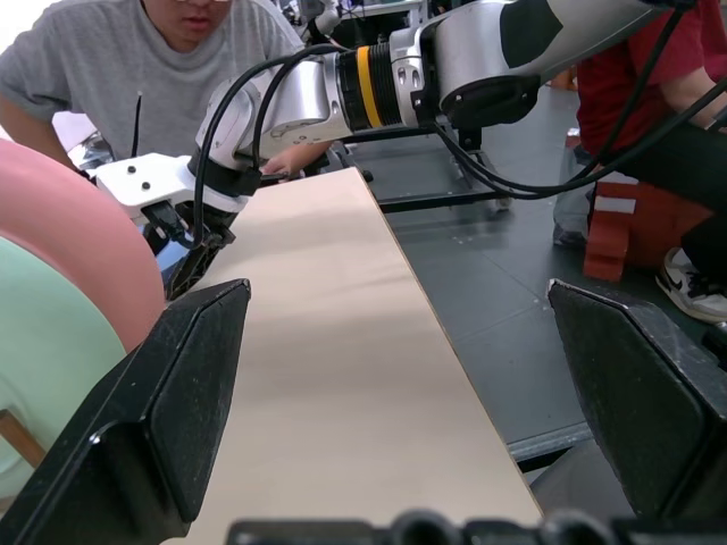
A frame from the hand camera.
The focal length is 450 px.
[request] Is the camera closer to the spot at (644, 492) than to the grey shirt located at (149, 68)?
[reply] yes
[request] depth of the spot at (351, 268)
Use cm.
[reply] roughly 40.3 centimeters
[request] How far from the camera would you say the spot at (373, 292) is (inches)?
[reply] roughly 14.6 inches
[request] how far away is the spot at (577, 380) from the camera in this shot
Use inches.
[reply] roughly 3.5 inches
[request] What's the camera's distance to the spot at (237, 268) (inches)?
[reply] roughly 16.8 inches
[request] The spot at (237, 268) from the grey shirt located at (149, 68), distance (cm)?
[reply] roughly 62.3 centimeters
